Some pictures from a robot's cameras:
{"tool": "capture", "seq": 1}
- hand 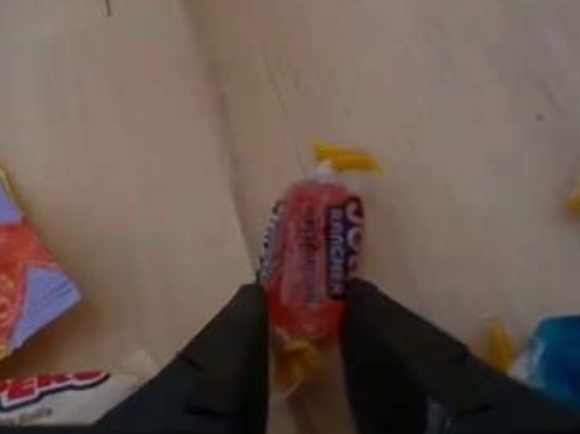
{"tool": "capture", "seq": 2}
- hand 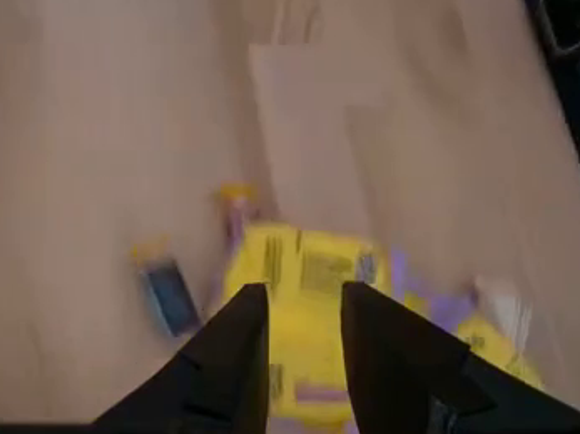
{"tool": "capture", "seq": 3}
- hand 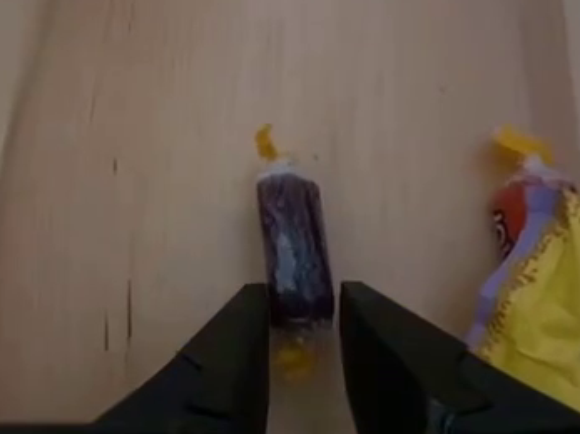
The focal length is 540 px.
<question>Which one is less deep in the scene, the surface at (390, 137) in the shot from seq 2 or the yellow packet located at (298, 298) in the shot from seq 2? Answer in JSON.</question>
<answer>{"answer": "yellow packet located at (298, 298) in the shot from seq 2"}</answer>
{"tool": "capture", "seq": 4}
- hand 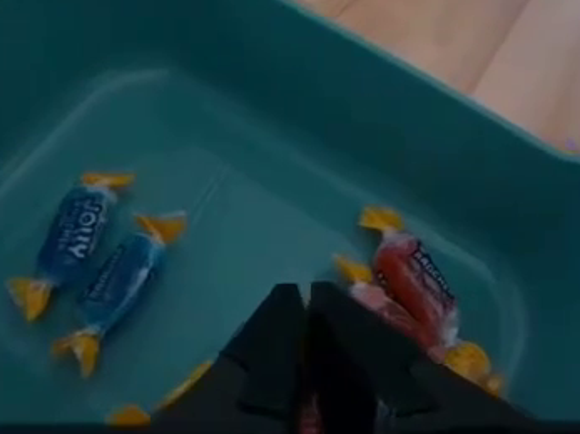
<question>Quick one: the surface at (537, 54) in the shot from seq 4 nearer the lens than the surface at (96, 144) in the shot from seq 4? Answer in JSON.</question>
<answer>{"answer": false}</answer>
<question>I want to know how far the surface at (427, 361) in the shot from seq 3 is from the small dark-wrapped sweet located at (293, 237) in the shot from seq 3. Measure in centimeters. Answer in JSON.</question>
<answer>{"answer_cm": 4.3}</answer>
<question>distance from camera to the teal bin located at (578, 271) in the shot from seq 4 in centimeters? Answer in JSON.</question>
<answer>{"answer_cm": 16.8}</answer>
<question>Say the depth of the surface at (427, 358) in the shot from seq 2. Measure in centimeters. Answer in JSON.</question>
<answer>{"answer_cm": 7.4}</answer>
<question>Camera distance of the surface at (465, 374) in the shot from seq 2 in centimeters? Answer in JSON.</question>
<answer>{"answer_cm": 6.9}</answer>
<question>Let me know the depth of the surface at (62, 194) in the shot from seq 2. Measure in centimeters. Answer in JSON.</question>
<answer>{"answer_cm": 21.2}</answer>
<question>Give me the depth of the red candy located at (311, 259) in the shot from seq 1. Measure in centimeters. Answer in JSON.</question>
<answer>{"answer_cm": 10.0}</answer>
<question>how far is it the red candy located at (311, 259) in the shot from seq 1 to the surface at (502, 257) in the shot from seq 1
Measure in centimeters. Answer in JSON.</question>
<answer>{"answer_cm": 3.9}</answer>
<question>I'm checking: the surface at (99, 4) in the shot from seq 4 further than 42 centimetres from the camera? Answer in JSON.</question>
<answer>{"answer": false}</answer>
